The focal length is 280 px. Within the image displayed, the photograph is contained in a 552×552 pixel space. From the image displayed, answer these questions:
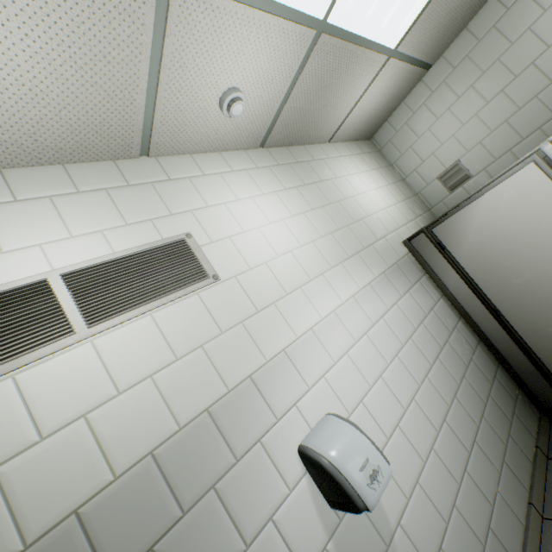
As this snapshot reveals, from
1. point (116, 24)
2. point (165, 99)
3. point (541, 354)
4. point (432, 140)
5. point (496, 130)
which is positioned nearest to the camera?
point (116, 24)

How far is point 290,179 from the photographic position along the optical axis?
2334mm

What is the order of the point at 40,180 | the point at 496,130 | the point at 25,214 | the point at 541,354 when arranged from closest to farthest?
the point at 25,214 < the point at 40,180 < the point at 541,354 < the point at 496,130

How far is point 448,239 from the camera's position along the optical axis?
7.59 feet

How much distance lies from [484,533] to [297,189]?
99.0 inches

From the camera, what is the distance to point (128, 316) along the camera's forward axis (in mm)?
1227

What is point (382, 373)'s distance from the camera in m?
1.78

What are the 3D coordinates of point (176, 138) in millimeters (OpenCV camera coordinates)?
(-626, -864, 1734)

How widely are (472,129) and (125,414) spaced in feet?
12.5

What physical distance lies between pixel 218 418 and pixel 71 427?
536 millimetres

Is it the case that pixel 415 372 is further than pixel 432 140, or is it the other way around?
pixel 432 140

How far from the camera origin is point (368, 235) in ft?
8.17

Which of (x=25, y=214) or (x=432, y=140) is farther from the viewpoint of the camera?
(x=432, y=140)

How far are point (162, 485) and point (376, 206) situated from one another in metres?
2.74

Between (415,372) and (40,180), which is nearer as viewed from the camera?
(40,180)

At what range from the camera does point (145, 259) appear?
1.39m

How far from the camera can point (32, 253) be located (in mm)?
1184

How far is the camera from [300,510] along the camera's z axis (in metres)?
1.19

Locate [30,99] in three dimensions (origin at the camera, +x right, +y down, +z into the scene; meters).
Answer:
(-1.01, -0.72, 1.13)

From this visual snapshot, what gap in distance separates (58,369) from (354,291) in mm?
1732

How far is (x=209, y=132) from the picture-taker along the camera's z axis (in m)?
1.85

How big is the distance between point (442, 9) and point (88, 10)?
2.60m

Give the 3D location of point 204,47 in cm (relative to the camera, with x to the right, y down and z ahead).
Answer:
(-35, -113, 137)
